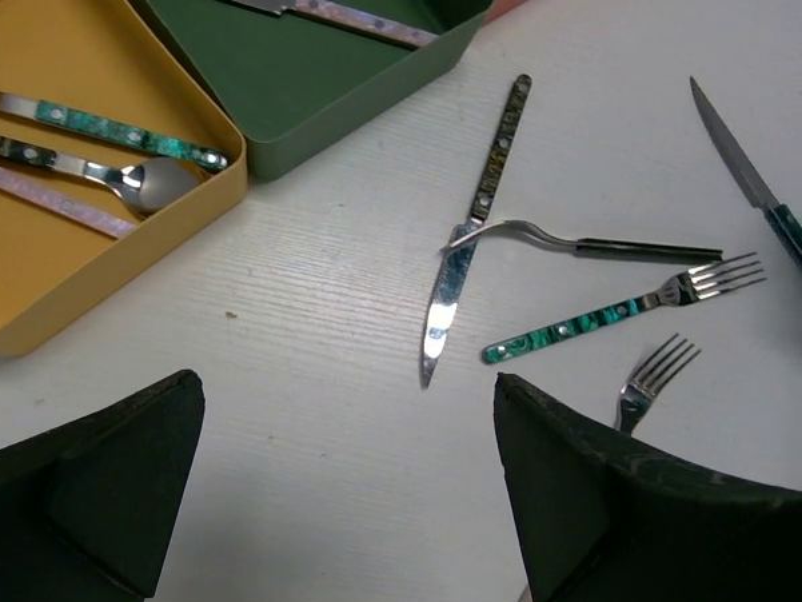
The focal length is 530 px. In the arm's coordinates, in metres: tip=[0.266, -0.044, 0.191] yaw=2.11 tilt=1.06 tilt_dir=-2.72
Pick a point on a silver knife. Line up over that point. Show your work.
Silver knife: pixel (457, 263)
Where the gripper would land: (299, 399)
Offset right in the picture ≈ 0.101 m
Offset up in the picture ≈ 0.090 m
Picture right, in the arm's axes = (cos(yaw), sin(yaw)) = (cos(2.11), sin(2.11)) = (-0.513, 0.858)
Picture up, in the arm's axes = (-sin(yaw), cos(yaw)) = (-0.858, -0.513)
Move = offset right · picture right + offset up · picture up = 0.101 · (-0.513, 0.858) + 0.090 · (-0.858, -0.513) = (-0.129, 0.040) m
Target = tip + move = (0.266, -0.044) + (-0.129, 0.040) = (0.137, -0.004) m
Length of the move = √((-0.129)² + 0.040²) = 0.135 m
Lined up before the move (within 0.02 m)? 0.135 ≥ 0.02, so no
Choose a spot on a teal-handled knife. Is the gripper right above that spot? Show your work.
Teal-handled knife: pixel (785, 226)
Where the gripper would land: (299, 399)
Offset right in the picture ≈ 0.366 m
Offset up in the picture ≈ 0.132 m
Picture right, in the arm's axes = (cos(yaw), sin(yaw)) = (cos(2.11), sin(2.11)) = (-0.513, 0.858)
Picture up, in the arm's axes = (-sin(yaw), cos(yaw)) = (-0.858, -0.513)
Move = offset right · picture right + offset up · picture up = 0.366 · (-0.513, 0.858) + 0.132 · (-0.858, -0.513) = (-0.301, 0.246) m
Target = tip + move = (0.266, -0.044) + (-0.301, 0.246) = (-0.035, 0.202) m
Length of the move = √((-0.301)² + 0.246²) = 0.389 m
Lined up (within 0.02 m)? 0.389 ≥ 0.02, so no
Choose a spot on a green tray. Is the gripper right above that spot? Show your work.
Green tray: pixel (299, 80)
Where the gripper would land: (299, 399)
Offset right in the picture ≈ -0.006 m
Offset up in the picture ≈ 0.211 m
Picture right, in the arm's axes = (cos(yaw), sin(yaw)) = (cos(2.11), sin(2.11)) = (-0.513, 0.858)
Picture up, in the arm's axes = (-sin(yaw), cos(yaw)) = (-0.858, -0.513)
Move = offset right · picture right + offset up · picture up = -0.006 · (-0.513, 0.858) + 0.211 · (-0.858, -0.513) = (-0.178, -0.113) m
Target = tip + move = (0.266, -0.044) + (-0.178, -0.113) = (0.088, -0.157) m
Length of the move = √((-0.178)² + (-0.113)²) = 0.211 m
Lined up (within 0.02 m)? 0.211 ≥ 0.02, so no
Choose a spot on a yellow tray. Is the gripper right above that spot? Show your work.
Yellow tray: pixel (30, 270)
Where the gripper would land: (299, 399)
Offset right in the picture ≈ -0.162 m
Offset up in the picture ≈ 0.074 m
Picture right, in the arm's axes = (cos(yaw), sin(yaw)) = (cos(2.11), sin(2.11)) = (-0.513, 0.858)
Picture up, in the arm's axes = (-sin(yaw), cos(yaw)) = (-0.858, -0.513)
Move = offset right · picture right + offset up · picture up = -0.162 · (-0.513, 0.858) + 0.074 · (-0.858, -0.513) = (0.020, -0.177) m
Target = tip + move = (0.266, -0.044) + (0.020, -0.177) = (0.286, -0.221) m
Length of the move = √(0.020² + (-0.177)²) = 0.178 m
Lined up (within 0.02 m)? 0.178 ≥ 0.02, so no
